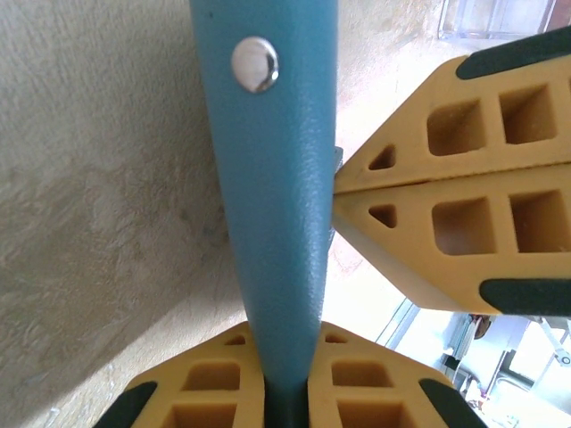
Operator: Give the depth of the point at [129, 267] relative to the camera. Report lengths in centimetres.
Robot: The depth of the point at [129, 267] is 8.5 centimeters.
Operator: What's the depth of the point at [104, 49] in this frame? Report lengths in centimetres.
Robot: The range from the camera to the point at [104, 49] is 6.6 centimeters.
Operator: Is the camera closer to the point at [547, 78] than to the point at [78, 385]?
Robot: Yes.
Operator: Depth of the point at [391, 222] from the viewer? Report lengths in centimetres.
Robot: The distance from the camera to the point at [391, 222] is 7.4 centimeters.
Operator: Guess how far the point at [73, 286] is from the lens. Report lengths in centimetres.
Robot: The range from the camera to the point at [73, 286] is 7.6 centimeters.
